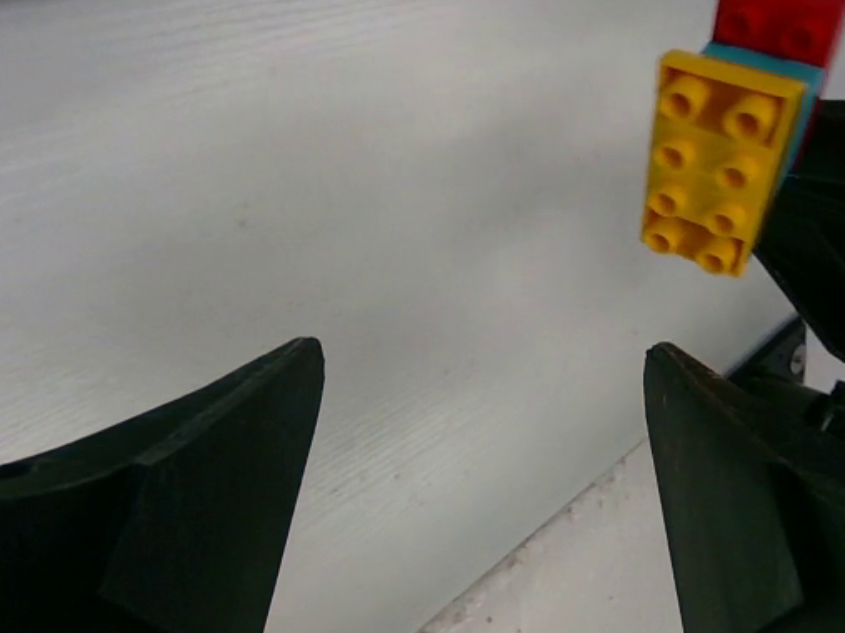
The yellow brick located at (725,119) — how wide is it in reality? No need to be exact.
about 3 cm

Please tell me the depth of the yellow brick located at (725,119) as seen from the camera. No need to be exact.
about 15 cm

